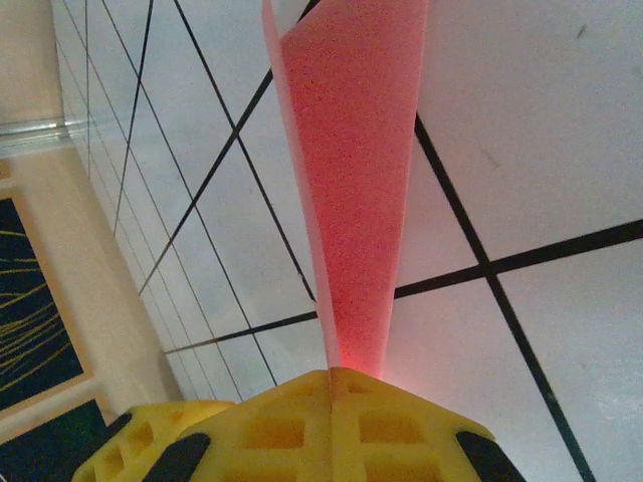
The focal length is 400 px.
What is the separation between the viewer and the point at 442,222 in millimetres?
119

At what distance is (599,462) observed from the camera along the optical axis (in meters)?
0.105

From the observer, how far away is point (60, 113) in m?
0.645

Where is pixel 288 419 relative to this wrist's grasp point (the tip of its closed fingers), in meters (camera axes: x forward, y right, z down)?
(-0.023, -0.008, -0.003)

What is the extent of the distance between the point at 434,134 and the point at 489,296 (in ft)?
0.162

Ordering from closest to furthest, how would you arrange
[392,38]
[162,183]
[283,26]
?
[392,38], [283,26], [162,183]

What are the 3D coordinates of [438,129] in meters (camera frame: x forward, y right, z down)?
(0.109, 0.032, -0.032)

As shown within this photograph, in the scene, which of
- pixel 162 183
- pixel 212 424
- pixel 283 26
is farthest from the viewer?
pixel 162 183

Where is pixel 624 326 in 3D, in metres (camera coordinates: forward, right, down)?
(0.089, 0.069, 0.018)

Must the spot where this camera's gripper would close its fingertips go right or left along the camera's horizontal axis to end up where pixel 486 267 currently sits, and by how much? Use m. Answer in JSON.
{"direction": "right", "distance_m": 0.045}

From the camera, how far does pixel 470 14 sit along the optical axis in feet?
0.302

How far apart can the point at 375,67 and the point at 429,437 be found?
97 millimetres

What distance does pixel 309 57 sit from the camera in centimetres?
12.9

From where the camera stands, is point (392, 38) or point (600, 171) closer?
point (600, 171)

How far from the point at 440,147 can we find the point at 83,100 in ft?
1.618

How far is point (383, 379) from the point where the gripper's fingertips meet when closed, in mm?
85

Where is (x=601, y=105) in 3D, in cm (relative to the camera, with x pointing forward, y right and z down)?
(7.8, 5.6, -2.8)

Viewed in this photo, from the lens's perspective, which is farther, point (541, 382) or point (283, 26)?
point (283, 26)

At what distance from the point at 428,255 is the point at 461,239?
0.048 feet

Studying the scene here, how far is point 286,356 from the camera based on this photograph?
9.65 inches

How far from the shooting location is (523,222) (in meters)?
0.099

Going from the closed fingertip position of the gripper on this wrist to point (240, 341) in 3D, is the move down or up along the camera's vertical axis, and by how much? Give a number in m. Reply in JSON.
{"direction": "down", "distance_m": 0.040}

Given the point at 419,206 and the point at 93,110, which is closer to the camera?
the point at 419,206

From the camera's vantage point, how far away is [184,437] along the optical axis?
0.209ft

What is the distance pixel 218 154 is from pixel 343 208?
115mm

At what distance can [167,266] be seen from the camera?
414 mm

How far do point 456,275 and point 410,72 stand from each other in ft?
0.199
